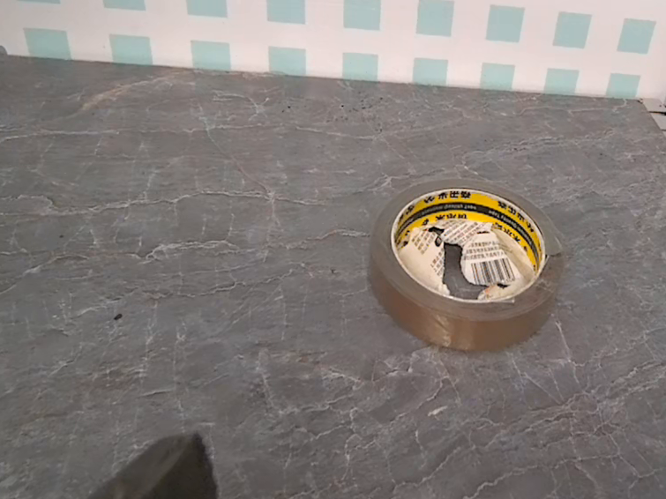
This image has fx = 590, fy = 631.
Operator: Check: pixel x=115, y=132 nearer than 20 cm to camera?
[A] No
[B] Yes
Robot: A
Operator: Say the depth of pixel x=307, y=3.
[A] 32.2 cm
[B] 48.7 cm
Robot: B
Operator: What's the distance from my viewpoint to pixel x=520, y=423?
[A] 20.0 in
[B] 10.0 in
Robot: B
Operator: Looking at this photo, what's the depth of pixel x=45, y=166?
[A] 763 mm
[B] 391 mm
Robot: B
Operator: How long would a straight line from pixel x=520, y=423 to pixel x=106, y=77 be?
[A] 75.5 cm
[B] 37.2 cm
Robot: B
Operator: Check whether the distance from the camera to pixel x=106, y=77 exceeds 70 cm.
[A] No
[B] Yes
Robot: A
